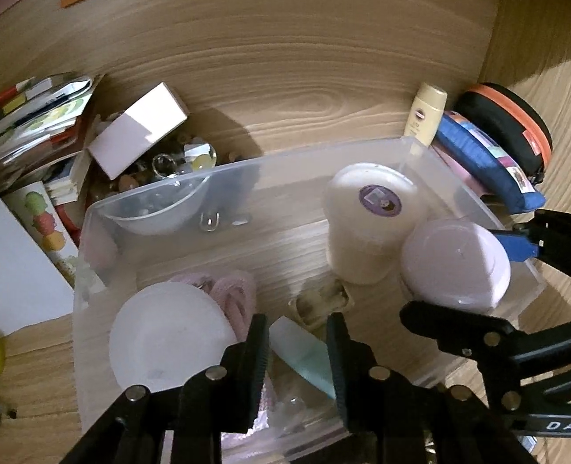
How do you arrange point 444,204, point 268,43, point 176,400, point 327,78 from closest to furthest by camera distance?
point 176,400 < point 444,204 < point 268,43 < point 327,78

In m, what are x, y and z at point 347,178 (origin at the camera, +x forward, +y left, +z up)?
(0.171, -0.040, 0.035)

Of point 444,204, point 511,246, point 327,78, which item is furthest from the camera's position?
point 327,78

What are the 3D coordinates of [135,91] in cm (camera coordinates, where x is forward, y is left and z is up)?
(19.1, 13.3, 12.7)

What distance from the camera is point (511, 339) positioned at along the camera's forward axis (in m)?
0.066

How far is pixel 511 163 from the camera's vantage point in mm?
235

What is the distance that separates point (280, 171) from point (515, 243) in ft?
0.519

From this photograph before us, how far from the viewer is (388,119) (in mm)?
325

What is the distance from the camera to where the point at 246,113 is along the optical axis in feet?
0.839

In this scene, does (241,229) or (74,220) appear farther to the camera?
(241,229)

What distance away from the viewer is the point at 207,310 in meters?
0.116

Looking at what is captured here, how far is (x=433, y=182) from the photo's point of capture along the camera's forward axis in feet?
0.632

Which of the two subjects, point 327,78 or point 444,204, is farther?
point 327,78

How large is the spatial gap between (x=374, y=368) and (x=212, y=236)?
176 mm

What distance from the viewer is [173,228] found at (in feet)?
0.649

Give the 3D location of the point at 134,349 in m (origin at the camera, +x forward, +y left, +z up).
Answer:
(0.103, 0.071, -0.052)

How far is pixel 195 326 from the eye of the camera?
4.41 inches

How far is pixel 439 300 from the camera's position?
0.102 m

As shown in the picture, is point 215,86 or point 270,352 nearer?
point 270,352

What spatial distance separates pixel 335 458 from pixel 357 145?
202mm

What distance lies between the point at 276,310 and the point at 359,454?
0.109 meters

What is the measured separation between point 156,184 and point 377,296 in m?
0.173

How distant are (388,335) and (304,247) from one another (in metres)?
0.096
